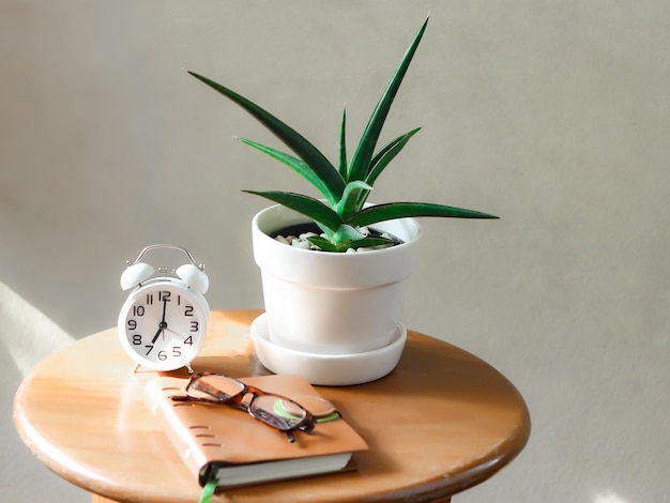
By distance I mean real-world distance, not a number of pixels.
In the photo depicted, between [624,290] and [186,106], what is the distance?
102 centimetres

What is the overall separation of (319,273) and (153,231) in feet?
2.82

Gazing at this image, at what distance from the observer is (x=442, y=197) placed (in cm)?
190

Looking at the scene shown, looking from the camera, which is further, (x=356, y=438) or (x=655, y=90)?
(x=655, y=90)

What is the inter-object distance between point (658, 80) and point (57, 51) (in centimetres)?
125

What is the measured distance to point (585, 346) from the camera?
1927 millimetres

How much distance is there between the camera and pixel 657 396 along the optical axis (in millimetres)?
1920

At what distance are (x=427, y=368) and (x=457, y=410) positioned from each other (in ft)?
0.47

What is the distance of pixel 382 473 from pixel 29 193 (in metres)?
1.17

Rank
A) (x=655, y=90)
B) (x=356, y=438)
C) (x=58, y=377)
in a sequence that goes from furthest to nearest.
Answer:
(x=655, y=90)
(x=58, y=377)
(x=356, y=438)

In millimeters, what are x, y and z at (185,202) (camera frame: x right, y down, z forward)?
(-324, -106, 1893)

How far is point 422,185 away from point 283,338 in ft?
2.63

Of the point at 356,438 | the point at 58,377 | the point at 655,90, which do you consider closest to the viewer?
the point at 356,438

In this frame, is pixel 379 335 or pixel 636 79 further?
pixel 636 79

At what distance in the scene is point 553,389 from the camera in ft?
6.40

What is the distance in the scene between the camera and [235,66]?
1850 mm

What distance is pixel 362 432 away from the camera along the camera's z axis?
1031 millimetres

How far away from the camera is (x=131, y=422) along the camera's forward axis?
1037mm

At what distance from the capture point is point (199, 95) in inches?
73.3

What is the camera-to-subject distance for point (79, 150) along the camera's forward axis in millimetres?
1835

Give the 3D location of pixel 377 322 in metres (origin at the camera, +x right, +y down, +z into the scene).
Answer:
(0.06, 0.10, 1.17)

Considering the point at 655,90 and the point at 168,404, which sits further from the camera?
the point at 655,90

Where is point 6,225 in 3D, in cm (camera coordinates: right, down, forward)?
(-69, -5, 182)
